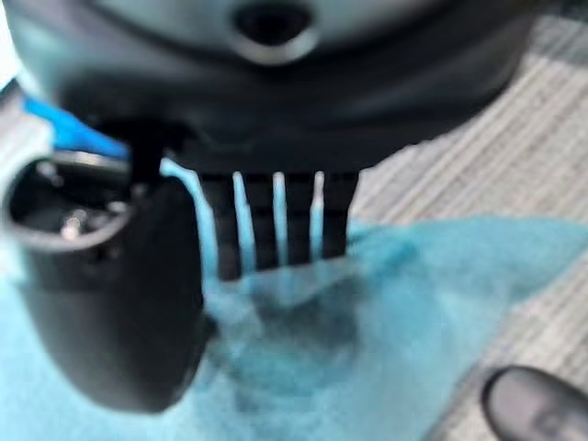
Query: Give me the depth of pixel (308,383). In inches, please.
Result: About 5.1 in from the camera.
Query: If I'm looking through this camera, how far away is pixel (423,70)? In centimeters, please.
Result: Its depth is about 4.8 cm.
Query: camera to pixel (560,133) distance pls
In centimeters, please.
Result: Roughly 20.1 cm.
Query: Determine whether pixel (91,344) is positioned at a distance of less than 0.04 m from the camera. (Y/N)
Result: N
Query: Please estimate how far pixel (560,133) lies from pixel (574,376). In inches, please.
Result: Approximately 6.5 in.
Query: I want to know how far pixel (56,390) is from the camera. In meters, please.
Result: Roughly 0.140 m.
